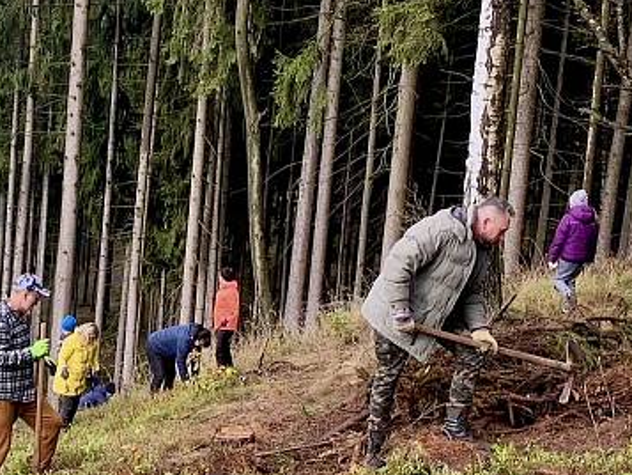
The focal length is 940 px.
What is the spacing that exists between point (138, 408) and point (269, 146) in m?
12.4

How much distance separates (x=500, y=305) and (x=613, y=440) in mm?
2577

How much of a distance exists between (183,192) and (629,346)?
688 inches

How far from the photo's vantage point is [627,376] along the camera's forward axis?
24.1 feet

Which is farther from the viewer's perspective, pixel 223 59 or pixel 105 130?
pixel 105 130

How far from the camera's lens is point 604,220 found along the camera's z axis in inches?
728

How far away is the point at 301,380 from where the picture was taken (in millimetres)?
9856

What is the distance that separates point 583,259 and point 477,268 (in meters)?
4.42

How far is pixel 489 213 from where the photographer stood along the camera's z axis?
6.21m

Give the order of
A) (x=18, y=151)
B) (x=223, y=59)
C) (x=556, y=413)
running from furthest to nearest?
1. (x=18, y=151)
2. (x=223, y=59)
3. (x=556, y=413)

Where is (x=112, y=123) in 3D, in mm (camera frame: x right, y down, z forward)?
(-5271, -2947, 24034)

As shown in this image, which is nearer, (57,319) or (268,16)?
(57,319)

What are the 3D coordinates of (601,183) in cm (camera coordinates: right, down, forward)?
(663, -124, 2256)

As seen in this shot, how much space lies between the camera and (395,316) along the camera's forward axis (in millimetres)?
6148

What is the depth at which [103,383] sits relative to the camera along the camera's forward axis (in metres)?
14.8

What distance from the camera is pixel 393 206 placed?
1559 centimetres

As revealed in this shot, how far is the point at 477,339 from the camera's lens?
20.9ft

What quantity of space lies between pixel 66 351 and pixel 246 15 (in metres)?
8.39

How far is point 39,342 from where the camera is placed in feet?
23.9

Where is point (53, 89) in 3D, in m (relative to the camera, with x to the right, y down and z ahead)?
(-7.38, -4.16, 26.08)

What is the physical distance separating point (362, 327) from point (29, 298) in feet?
16.1

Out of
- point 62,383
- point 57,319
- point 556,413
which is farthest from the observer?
point 57,319

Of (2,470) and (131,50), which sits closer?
(2,470)
